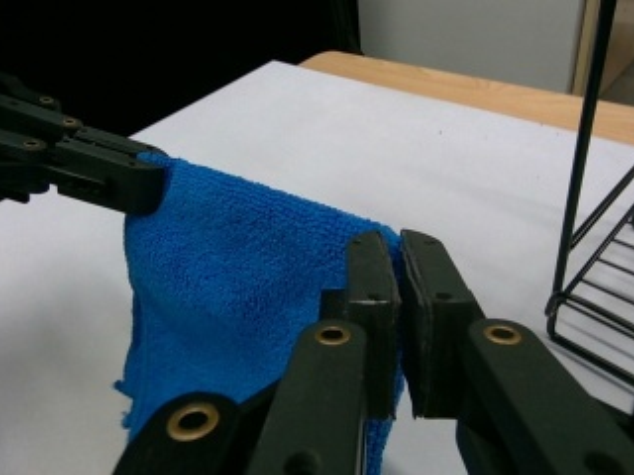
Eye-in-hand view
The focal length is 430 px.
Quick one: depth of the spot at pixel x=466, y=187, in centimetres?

33.5 centimetres

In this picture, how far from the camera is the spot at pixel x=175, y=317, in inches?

7.4 inches

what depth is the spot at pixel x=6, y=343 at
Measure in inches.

12.7 inches

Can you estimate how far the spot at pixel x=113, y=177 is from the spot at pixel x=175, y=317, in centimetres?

6.3 centimetres

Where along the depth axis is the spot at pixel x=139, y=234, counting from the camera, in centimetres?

19.1 centimetres

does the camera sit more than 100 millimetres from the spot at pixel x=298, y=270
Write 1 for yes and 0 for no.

1

